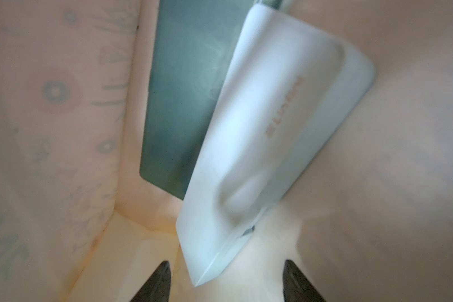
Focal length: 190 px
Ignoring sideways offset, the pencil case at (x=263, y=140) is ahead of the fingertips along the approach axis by 34mm.
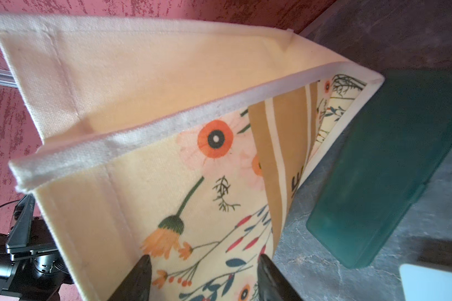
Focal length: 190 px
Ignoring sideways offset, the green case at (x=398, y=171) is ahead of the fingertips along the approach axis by 90mm.
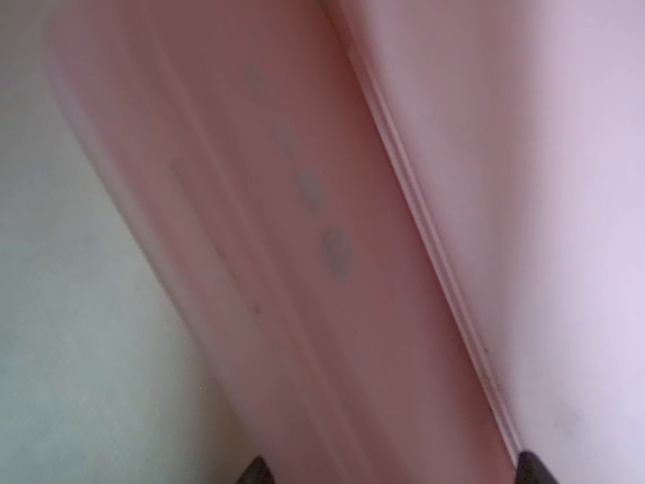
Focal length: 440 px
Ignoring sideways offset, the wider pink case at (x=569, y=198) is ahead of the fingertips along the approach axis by 31mm.
